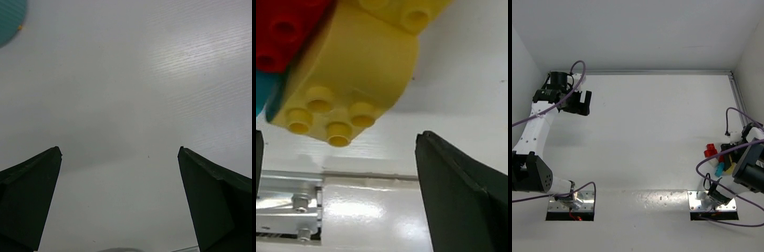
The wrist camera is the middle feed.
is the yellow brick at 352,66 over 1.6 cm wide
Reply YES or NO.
YES
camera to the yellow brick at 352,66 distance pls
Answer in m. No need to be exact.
0.11 m
